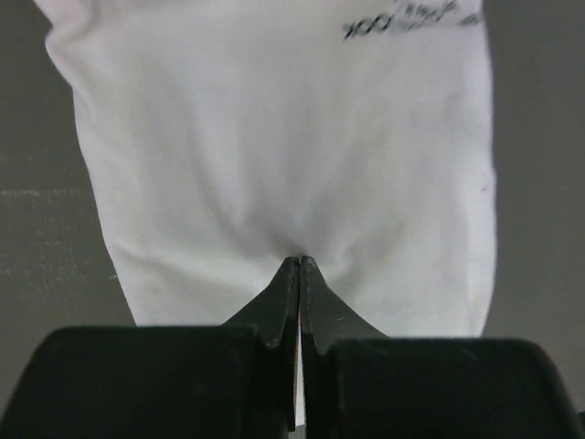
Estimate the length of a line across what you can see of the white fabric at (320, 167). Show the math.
Physical size ≈ 17.4 cm
Edge pixels: (89, 167), (492, 167)
Apparent size = 492 − 89 = 403 px
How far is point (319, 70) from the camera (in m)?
0.14
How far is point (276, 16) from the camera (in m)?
0.13
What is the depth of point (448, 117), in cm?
15.3
